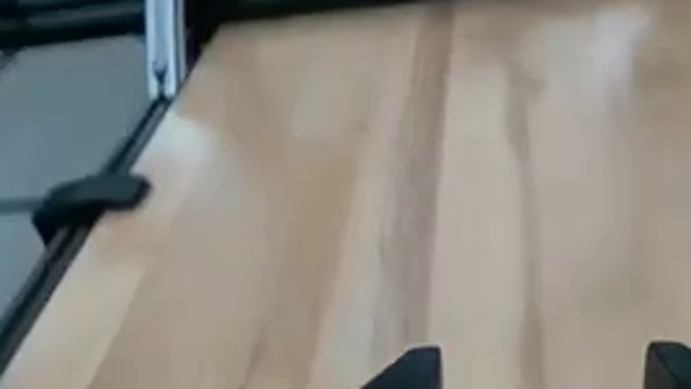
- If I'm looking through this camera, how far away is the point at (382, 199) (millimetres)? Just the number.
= 426
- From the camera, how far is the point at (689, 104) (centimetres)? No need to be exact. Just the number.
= 44
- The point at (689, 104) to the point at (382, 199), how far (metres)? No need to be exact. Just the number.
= 0.18
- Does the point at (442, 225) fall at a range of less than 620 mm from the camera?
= Yes.
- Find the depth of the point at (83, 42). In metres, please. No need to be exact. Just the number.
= 0.71
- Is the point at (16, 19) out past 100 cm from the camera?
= No.
